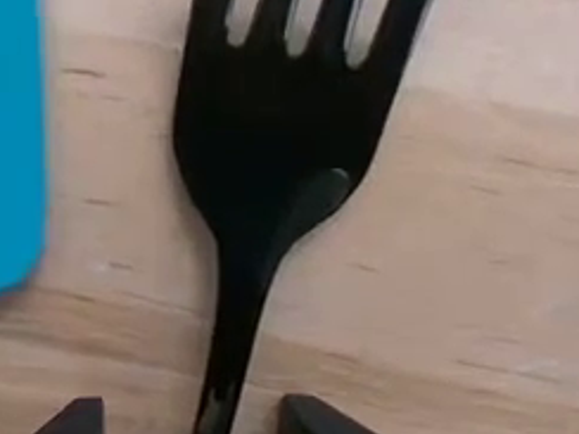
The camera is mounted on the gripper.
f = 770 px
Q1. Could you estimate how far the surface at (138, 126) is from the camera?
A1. The surface at (138, 126) appears at a camera distance of 0.096 metres.

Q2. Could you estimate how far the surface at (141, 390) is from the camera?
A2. The surface at (141, 390) appears at a camera distance of 0.105 metres.

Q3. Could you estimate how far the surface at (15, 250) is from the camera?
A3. The surface at (15, 250) appears at a camera distance of 0.095 metres.

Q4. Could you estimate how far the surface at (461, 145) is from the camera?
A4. The surface at (461, 145) appears at a camera distance of 0.101 metres.

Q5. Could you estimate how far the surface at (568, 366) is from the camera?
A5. The surface at (568, 366) appears at a camera distance of 0.111 metres.

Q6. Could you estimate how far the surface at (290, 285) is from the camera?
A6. The surface at (290, 285) appears at a camera distance of 0.103 metres.

